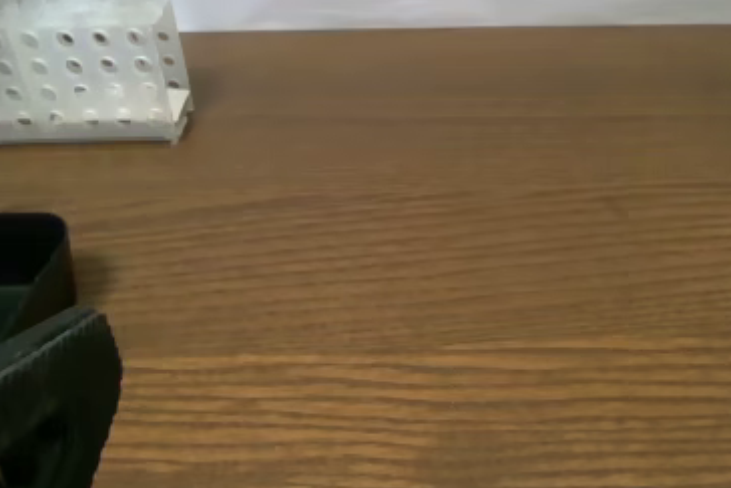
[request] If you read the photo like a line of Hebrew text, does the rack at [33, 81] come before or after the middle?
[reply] after
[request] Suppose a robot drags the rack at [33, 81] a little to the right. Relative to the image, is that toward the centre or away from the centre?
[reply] toward the centre
